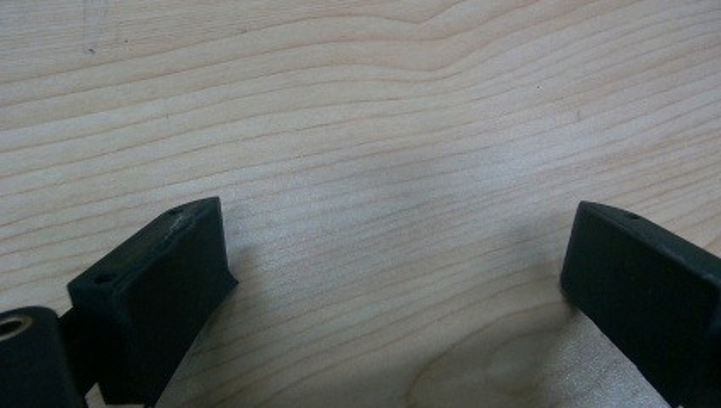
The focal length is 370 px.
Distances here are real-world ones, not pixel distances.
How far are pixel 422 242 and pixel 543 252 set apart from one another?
33 millimetres

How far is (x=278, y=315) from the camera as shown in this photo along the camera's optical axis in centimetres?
9.5

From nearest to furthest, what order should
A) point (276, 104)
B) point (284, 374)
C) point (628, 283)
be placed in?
point (628, 283)
point (284, 374)
point (276, 104)

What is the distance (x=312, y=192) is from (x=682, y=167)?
0.12 m

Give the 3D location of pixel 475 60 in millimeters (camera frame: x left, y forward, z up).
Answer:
(-41, 132, 52)

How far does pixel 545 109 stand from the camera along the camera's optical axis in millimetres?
123

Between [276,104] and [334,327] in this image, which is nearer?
[334,327]

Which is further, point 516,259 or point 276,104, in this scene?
point 276,104

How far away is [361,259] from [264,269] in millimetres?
26

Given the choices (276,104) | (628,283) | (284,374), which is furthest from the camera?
(276,104)

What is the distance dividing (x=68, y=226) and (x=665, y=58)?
20.6 centimetres

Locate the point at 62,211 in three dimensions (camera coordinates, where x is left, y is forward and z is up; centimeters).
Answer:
(8.8, 10.8, -0.2)

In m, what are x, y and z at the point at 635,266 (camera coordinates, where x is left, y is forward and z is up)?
(-0.049, 0.066, -0.011)

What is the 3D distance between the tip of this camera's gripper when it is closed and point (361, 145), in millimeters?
28

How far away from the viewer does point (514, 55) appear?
0.13m

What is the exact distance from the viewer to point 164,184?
0.365ft

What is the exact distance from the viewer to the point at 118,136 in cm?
11.9

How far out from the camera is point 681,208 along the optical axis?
0.11 m

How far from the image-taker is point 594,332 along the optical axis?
0.09m

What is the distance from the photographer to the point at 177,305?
6.8 cm

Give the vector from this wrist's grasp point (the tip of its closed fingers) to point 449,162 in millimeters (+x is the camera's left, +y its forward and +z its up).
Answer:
(-18, 1, 20)

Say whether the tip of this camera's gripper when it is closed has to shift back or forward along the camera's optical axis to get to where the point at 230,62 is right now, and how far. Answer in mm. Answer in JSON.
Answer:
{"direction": "forward", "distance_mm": 19}

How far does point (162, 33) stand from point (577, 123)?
152mm

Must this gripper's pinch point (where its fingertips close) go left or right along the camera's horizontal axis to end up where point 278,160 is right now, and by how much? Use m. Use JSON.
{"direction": "left", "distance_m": 0.035}

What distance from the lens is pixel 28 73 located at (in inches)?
5.13

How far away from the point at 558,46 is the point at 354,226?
0.340 feet
